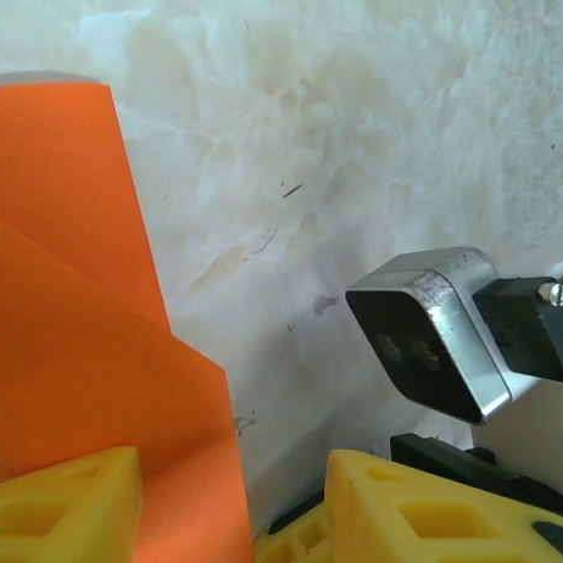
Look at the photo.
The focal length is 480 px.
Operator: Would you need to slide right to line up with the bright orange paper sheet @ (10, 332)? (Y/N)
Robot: N.
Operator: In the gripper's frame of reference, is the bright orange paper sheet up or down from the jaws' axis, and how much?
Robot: Up: 0.030 m.
